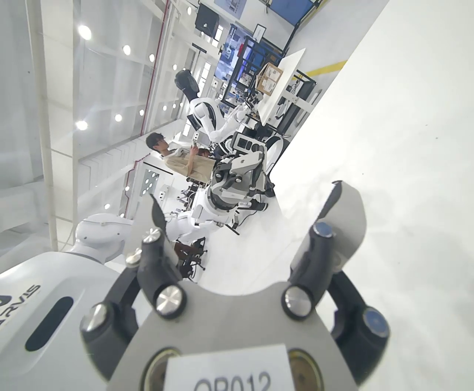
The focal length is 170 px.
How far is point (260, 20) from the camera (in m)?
3.991
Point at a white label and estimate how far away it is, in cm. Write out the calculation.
Position in the image: (262, 368)
Edge pixels: (166, 367), (289, 367)
Size in pixels = 289 - 166 = 123 px
True size ≈ 3.2 cm
Depth = focal length · true size / size in pixels = 170 · 3.2 / 123 = 4.4 cm
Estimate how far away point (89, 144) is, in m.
3.828
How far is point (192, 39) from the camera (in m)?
4.633
